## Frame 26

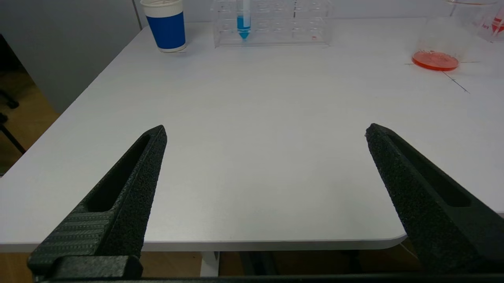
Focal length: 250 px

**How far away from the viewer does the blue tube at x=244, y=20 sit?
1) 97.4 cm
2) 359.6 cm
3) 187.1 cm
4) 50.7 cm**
4

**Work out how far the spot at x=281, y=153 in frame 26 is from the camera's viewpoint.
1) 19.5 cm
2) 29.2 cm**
2

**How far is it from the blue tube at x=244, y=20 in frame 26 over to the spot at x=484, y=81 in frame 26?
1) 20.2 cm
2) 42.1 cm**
2

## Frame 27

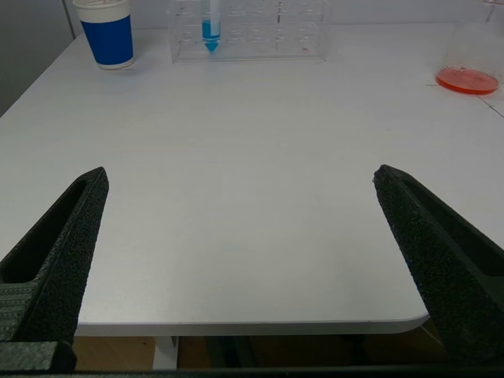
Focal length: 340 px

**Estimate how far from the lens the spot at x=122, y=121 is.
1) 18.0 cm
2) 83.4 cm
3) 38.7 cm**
3

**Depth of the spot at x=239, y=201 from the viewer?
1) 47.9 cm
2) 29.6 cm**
2

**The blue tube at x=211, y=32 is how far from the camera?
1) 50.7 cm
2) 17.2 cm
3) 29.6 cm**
1

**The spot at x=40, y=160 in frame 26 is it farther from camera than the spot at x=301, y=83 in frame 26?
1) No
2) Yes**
1

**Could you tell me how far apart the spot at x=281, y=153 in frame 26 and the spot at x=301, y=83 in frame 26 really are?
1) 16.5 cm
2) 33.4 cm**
1

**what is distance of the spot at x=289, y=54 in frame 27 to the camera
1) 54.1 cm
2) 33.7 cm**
1

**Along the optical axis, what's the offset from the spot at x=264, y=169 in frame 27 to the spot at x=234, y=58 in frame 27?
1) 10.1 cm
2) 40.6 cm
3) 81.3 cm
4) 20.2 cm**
4

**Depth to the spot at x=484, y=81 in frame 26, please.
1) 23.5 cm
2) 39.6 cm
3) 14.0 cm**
2

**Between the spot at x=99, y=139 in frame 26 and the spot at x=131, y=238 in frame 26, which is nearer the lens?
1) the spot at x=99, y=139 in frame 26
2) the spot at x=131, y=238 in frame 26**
2

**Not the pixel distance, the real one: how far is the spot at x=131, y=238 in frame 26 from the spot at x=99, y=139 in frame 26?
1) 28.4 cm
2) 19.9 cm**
1

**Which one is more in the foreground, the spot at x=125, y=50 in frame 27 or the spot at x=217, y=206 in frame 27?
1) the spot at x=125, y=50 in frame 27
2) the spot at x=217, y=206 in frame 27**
2

